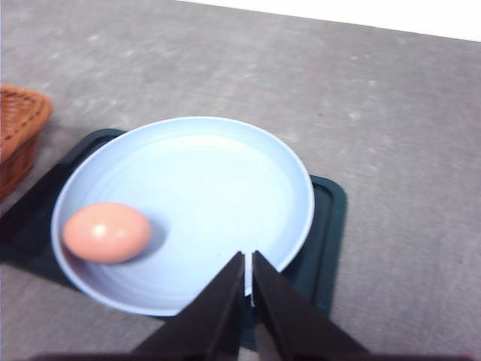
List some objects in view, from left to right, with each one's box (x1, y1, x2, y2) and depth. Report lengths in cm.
1. brown wicker basket: [0, 85, 53, 201]; 30.5 cm
2. black tray: [0, 129, 346, 348]; 26.8 cm
3. light blue plate: [51, 117, 314, 316]; 30.1 cm

